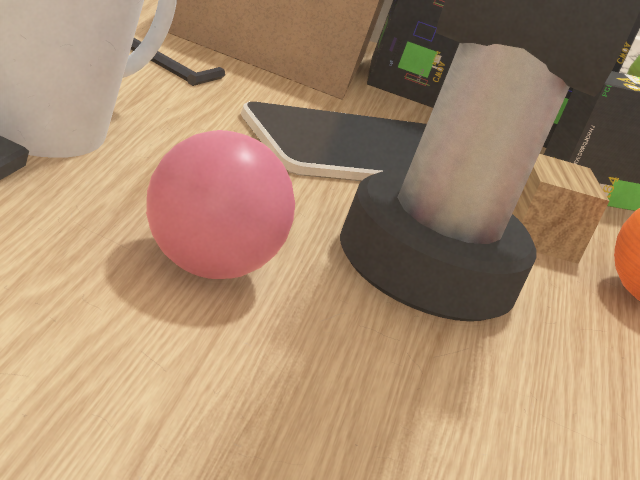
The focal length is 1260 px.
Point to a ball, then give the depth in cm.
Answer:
(220, 204), 53.4 cm

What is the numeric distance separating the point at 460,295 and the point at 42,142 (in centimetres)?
21.8

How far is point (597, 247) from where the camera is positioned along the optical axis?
0.758 m

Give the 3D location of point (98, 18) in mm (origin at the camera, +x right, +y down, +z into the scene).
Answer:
(-105, -105, 597)

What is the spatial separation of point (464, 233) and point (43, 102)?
0.700 feet

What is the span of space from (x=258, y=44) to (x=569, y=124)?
208mm

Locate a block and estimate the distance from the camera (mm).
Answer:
(561,207), 709 mm

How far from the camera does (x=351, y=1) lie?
31.68 inches

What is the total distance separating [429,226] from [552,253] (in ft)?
0.443

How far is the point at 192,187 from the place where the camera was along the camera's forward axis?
536 mm

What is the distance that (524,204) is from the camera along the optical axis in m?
0.715

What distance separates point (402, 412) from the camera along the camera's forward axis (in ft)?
1.742

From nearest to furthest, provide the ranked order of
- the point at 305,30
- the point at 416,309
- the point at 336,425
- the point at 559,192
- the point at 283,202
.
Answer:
the point at 336,425
the point at 283,202
the point at 416,309
the point at 559,192
the point at 305,30

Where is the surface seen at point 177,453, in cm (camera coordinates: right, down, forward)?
(-5.2, 7.8, 45.8)

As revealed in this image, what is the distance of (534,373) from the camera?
0.598 meters

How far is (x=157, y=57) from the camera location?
30.61 inches

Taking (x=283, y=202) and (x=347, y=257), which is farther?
(x=347, y=257)

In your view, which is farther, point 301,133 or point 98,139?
point 301,133

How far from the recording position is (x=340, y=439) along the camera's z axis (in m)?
0.499
